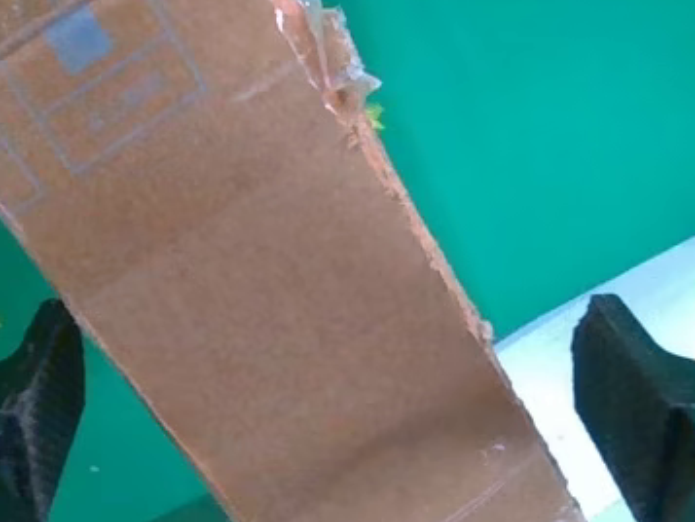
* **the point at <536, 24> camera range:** 0.397 m.
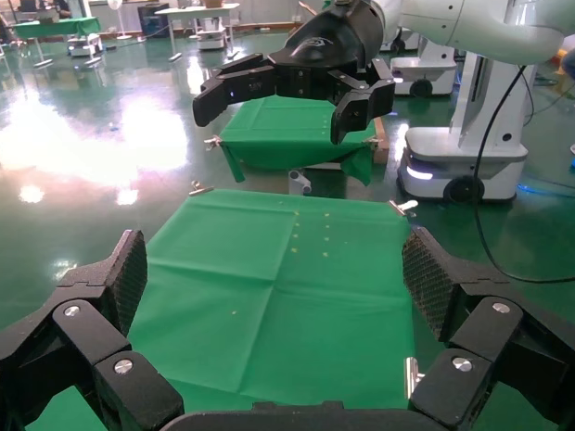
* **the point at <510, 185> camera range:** 2.225 m.
